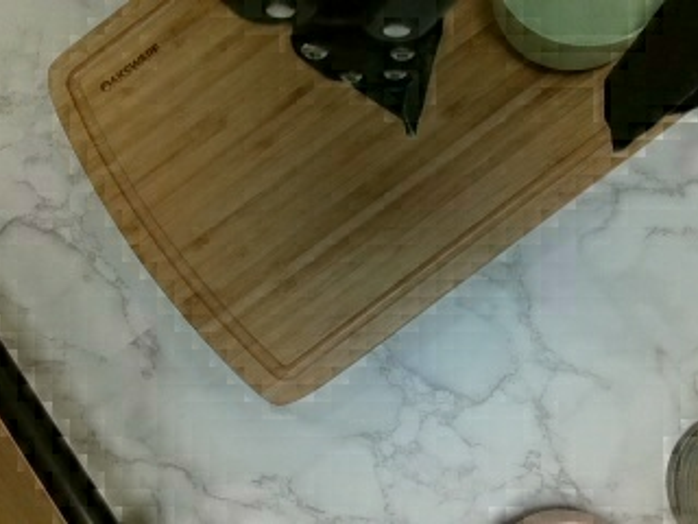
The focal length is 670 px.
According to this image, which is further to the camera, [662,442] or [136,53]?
[136,53]

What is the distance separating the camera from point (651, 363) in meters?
0.431

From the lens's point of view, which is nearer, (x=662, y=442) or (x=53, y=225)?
(x=662, y=442)

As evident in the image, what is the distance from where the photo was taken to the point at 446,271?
44.2 cm

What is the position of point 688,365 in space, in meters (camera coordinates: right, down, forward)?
(0.220, 0.067, 0.428)

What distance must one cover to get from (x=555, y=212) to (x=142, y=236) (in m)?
0.278

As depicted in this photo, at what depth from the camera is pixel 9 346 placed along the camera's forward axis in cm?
48.4

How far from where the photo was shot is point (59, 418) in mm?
475

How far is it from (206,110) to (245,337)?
6.20 inches

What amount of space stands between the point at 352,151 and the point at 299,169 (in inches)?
1.47

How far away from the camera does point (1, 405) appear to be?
0.386 m

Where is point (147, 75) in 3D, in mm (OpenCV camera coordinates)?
(-139, -129, 473)

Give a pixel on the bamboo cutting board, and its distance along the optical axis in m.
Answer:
[328, 219], 0.452 m

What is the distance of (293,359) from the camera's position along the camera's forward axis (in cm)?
44.3

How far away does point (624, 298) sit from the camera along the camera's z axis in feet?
1.433

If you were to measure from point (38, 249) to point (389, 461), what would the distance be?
28.5 cm

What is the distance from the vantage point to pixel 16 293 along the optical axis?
1.595 ft
